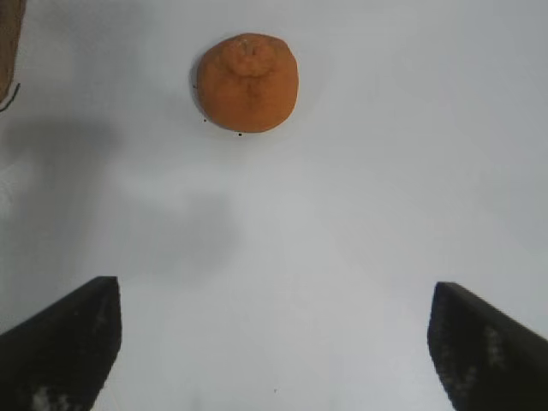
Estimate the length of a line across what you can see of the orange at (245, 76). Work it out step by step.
Physical size ≈ 6.5 cm
Edge pixels: (245, 33), (245, 132)
Apparent size = 132 − 33 = 99 px
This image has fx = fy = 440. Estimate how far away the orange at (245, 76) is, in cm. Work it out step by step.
Distance from the camera = focal length × physical size / apparent size = 440 × 6.5 / 99 = 28.9 cm
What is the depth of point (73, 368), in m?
0.096
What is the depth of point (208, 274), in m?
0.320
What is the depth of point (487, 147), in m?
0.315
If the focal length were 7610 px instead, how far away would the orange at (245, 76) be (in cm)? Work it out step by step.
Distance from the camera = focal length × physical size / apparent size = 7610 × 6.5 / 99 = 499.6 cm
